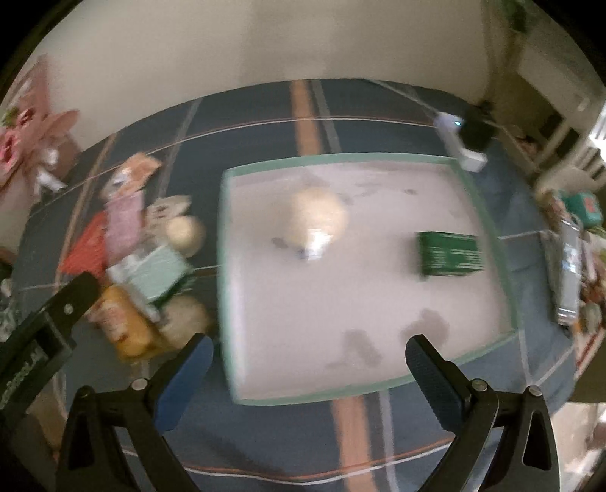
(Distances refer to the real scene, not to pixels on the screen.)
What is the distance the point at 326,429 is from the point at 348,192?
0.792 ft

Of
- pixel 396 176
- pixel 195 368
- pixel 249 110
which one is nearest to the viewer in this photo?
pixel 195 368

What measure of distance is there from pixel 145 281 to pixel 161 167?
19.6cm

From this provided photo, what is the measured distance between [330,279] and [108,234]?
24.8 cm

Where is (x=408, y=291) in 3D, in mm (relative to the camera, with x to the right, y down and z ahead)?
(98, 25, 210)

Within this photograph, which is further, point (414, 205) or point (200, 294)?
point (414, 205)

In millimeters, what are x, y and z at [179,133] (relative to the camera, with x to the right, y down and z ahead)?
(-214, -223, 302)

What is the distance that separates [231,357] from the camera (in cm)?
17.2

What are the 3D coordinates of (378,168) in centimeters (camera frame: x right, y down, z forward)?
(8.6, -11.7, 25.4)

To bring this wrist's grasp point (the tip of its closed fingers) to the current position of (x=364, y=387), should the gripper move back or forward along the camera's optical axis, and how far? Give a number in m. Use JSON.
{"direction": "forward", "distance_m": 0.041}

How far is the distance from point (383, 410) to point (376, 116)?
1.311 ft

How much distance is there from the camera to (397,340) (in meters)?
0.195

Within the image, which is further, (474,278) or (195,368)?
(474,278)

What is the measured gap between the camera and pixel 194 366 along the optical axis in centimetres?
8.2

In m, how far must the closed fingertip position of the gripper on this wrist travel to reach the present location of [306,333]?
0.072

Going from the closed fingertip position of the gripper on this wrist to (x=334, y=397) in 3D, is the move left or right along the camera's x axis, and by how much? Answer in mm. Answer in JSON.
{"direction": "right", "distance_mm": 20}

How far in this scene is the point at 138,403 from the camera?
50mm

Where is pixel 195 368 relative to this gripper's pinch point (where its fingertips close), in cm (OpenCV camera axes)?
(-4.7, 0.6, -4.7)

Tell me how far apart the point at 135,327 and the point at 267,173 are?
0.212 metres

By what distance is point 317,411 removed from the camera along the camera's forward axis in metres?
0.174

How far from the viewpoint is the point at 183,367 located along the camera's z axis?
0.074m

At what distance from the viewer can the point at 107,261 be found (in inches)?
7.39

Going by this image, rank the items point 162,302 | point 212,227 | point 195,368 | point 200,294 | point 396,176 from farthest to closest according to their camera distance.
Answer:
1. point 396,176
2. point 212,227
3. point 200,294
4. point 162,302
5. point 195,368

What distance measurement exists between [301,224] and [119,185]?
27.7 centimetres

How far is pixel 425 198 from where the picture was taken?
24.9 centimetres

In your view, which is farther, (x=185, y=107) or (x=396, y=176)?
(x=185, y=107)

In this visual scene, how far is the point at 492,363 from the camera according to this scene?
7.12 inches
